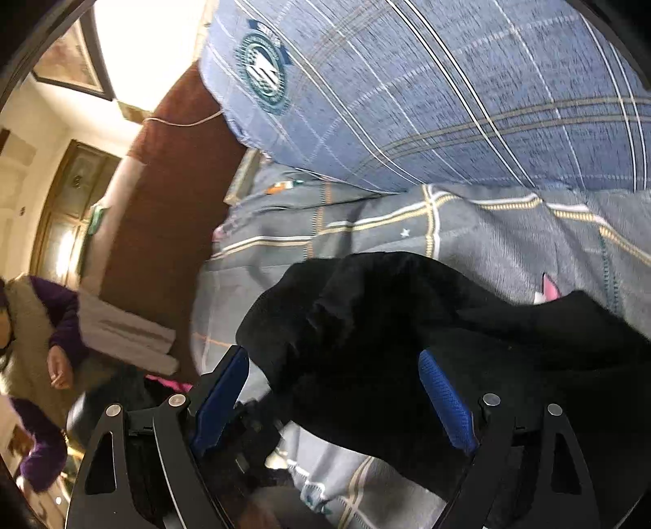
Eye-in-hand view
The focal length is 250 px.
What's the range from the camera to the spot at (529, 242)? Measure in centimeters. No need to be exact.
Depth: 18 cm.
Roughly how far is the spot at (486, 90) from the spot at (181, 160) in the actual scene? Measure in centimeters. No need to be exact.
Estimated: 67 cm.
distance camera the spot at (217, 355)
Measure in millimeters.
Close to 452 mm.
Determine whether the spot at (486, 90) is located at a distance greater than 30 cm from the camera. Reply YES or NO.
NO.
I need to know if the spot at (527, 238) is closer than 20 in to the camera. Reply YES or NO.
YES.
